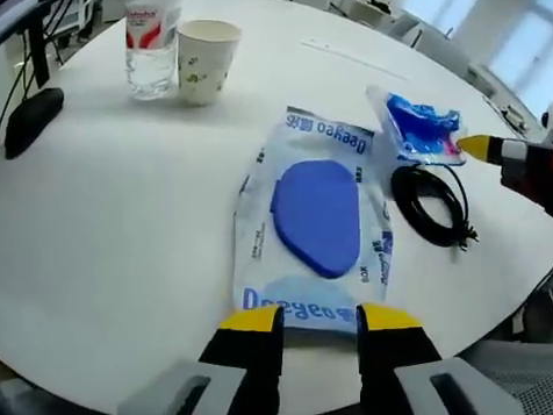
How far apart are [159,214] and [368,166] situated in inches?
7.86

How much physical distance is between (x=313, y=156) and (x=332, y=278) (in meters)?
0.12

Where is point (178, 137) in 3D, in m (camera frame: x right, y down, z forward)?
(-0.094, -0.063, 0.211)

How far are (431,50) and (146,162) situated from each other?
5.941ft

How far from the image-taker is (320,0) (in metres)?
2.20

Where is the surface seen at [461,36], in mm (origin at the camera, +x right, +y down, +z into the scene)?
(2166, -2149, 1812)

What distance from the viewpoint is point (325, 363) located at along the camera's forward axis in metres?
0.14

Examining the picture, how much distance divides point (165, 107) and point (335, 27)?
69.5cm

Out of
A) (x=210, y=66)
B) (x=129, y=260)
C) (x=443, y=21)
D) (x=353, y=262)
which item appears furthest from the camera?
(x=443, y=21)

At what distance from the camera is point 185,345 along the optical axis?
0.12 metres

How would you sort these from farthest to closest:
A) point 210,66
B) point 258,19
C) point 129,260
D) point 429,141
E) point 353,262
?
1. point 258,19
2. point 429,141
3. point 210,66
4. point 353,262
5. point 129,260

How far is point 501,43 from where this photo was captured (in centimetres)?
133.0

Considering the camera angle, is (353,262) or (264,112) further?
(264,112)

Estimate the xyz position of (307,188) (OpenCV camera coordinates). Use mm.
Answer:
(25, -15, 199)

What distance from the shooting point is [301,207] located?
187 mm

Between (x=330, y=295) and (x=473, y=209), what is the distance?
272 mm

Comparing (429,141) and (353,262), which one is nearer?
(353,262)

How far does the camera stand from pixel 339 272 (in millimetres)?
166

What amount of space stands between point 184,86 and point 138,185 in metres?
0.12

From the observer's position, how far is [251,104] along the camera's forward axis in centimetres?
26.4

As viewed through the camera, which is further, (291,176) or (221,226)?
(291,176)

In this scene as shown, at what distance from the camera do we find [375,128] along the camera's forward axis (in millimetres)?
303

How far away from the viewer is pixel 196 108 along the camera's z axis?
23.8cm
